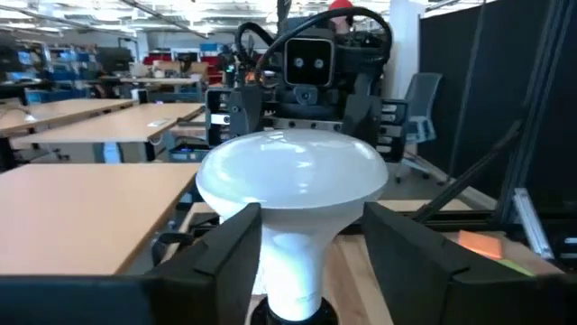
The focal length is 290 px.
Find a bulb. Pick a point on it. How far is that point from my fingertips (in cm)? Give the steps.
Where the fingertips would meet: pixel (317, 215), depth: about 11.0 cm
Bulb: pixel (311, 172), depth: about 13.8 cm
Forward = object depth - fingertip depth = 13.8 - 11.0 = 2.8 cm
Right of the fingertips: about 0.0 cm
Down from the fingertips: about -1.5 cm
Distance = sqrt(forward^2 + right^2 + down^2) = sqrt(2.8^2 + 0.0^2 + (-1.5)^2) = 3.2 cm
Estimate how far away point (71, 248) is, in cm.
63.3
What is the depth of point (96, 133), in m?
1.886
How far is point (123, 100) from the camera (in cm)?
306.7
